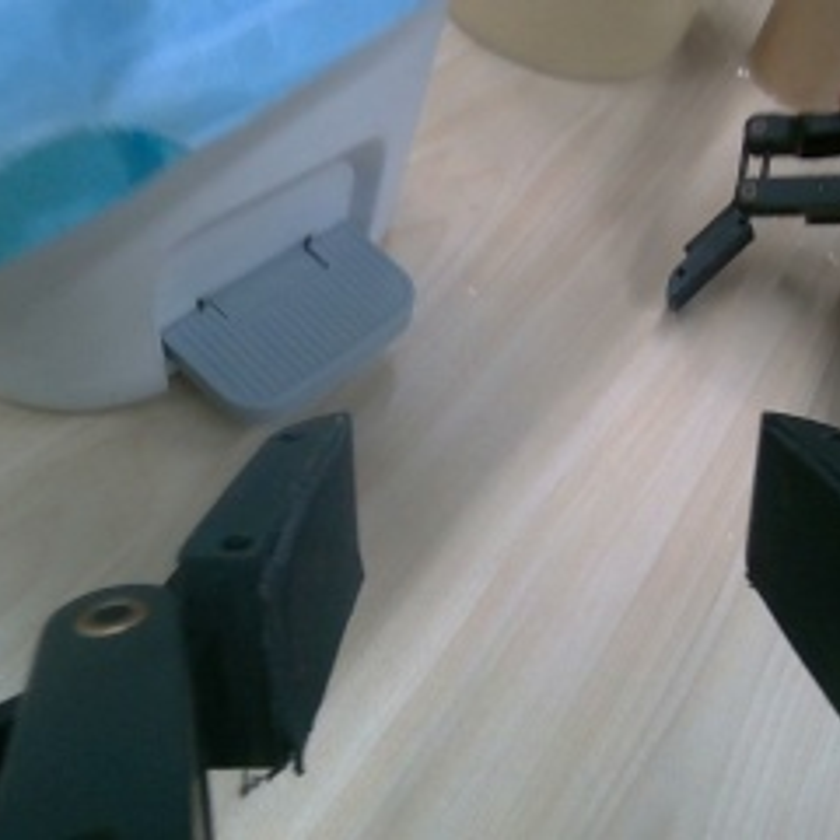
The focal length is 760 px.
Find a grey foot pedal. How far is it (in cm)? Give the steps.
Position in the image: (278, 337)
Endpoints: (199, 384), (394, 267)
Size in the image = √((394 - 199)² + (384 - 267)²) = 227 px
Real size ≈ 6.7 cm
Depth = focal length · real size / size in the image = 760 · 6.7 / 227 = 22.4 cm
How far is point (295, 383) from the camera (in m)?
0.207
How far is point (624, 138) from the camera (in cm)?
33.5
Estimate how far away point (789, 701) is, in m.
0.231
